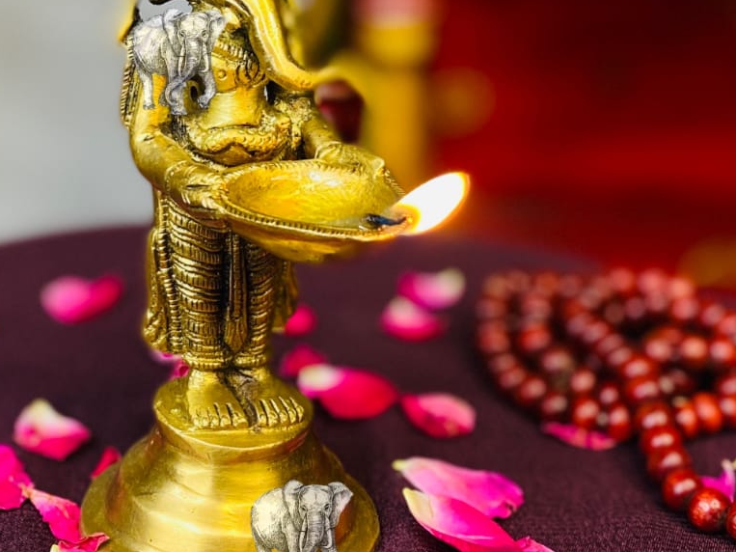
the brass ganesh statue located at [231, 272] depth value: 44cm
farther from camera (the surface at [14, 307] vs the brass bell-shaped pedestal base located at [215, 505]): the surface at [14, 307]
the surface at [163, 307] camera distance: 45cm
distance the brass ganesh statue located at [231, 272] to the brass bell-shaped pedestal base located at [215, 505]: 5cm
